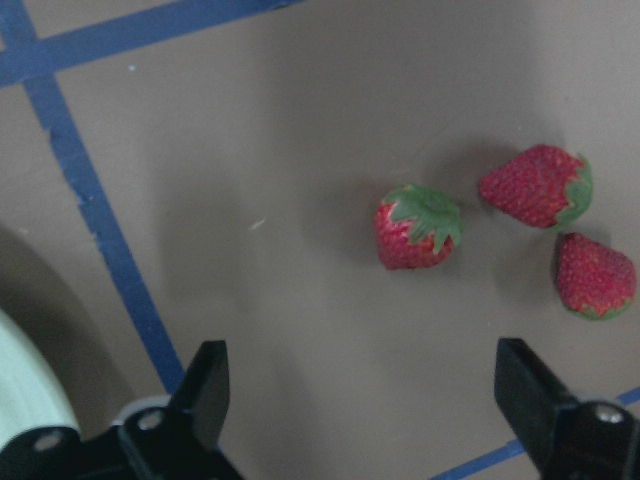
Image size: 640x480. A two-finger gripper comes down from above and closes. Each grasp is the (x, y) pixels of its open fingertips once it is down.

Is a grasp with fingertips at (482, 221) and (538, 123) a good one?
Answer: Yes

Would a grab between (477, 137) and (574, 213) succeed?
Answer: Yes

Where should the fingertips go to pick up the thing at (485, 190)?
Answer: [[499, 242], [551, 115]]

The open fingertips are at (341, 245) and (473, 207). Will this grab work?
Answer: Yes

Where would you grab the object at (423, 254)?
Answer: [[361, 285], [453, 166]]

